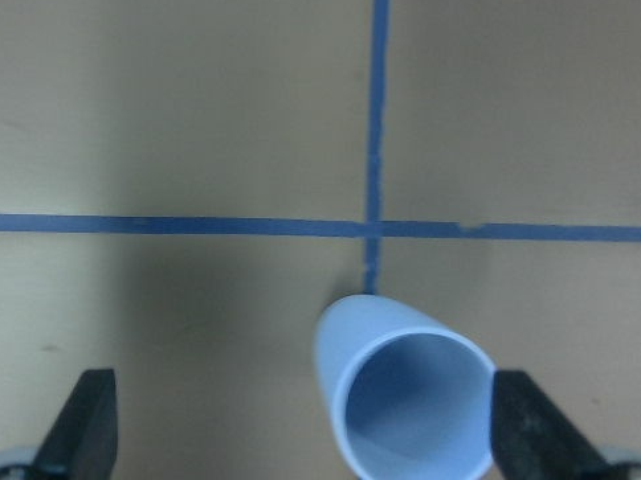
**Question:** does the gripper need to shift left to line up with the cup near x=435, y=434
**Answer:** no

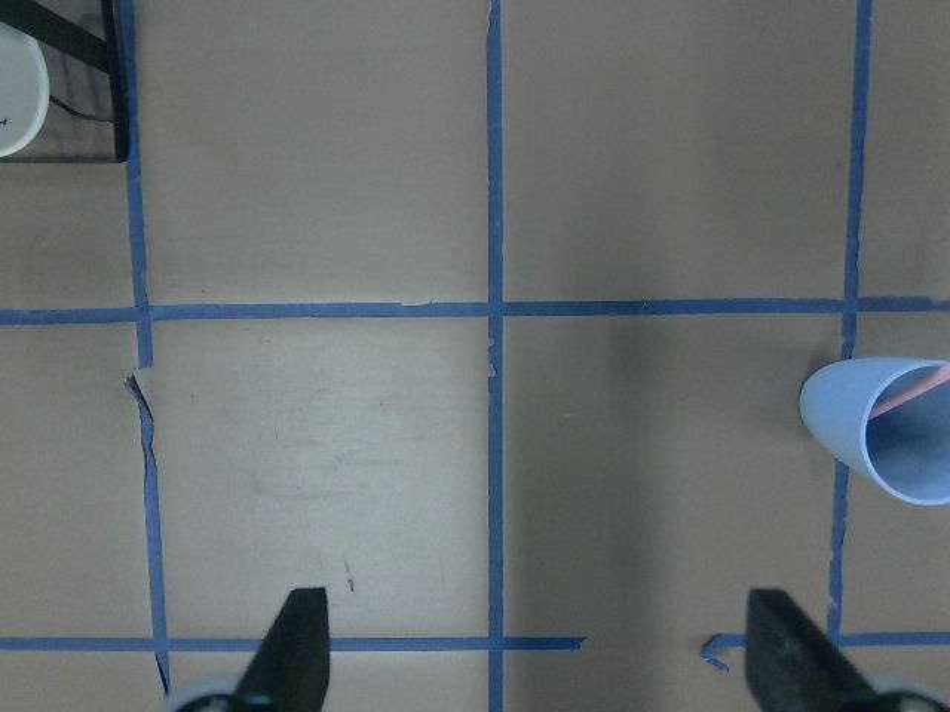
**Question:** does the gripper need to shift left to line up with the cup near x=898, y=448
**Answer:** no

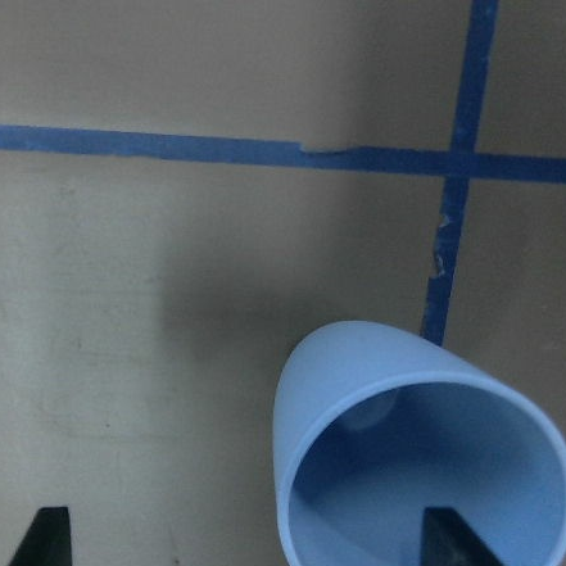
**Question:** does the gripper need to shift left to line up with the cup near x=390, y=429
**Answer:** no

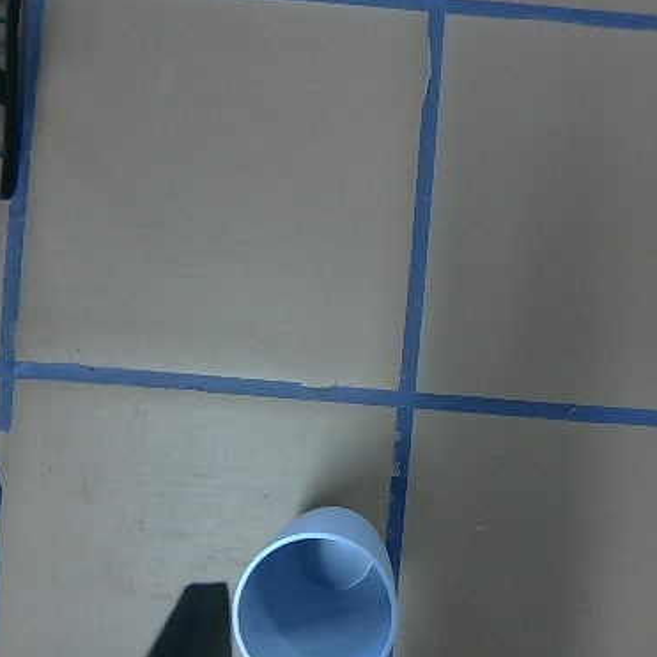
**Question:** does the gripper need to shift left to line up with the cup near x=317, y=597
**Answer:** yes

